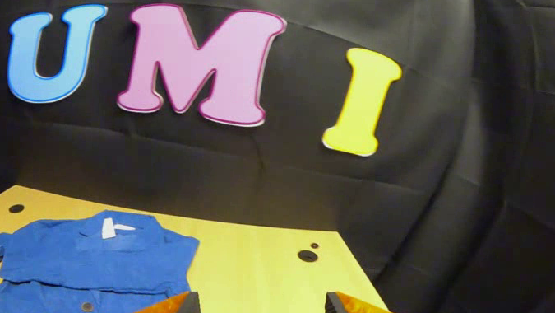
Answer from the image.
Q1. Say how much deeper point [428, 235] sits than point [319, 120].
[1] 0.26 m
[2] 0.11 m
[3] 0.17 m
A1. 2

Q2. Depth estimate for point [98, 250], please.
[1] 0.22 m
[2] 0.45 m
[3] 0.11 m
A2. 2

Q3. Measure point [98, 250] to point [319, 120], straight line.
[1] 0.22 m
[2] 0.38 m
[3] 0.64 m
A3. 3

Q4. Point [89, 125] or point [90, 203]: which one is nearer the camera?
[1] point [90, 203]
[2] point [89, 125]
A4. 2

Q5. Distance of point [289, 97] from the lens?
[1] 1.54 m
[2] 0.62 m
[3] 2.43 m
[4] 0.98 m
A5. 2

Q6. distance from camera to point [335, 151]?
[1] 2.73 m
[2] 1.38 m
[3] 0.69 m
A6. 3

